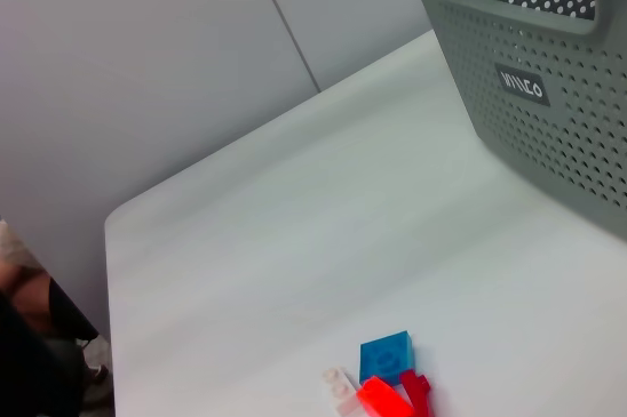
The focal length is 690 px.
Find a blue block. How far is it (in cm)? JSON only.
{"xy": [386, 358], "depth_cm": 41.8}
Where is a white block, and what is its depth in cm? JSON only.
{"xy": [340, 390], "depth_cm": 42.0}
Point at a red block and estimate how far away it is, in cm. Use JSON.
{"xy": [381, 401], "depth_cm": 38.8}
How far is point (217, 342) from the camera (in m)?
0.52
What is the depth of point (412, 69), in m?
0.79
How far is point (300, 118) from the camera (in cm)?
80.5
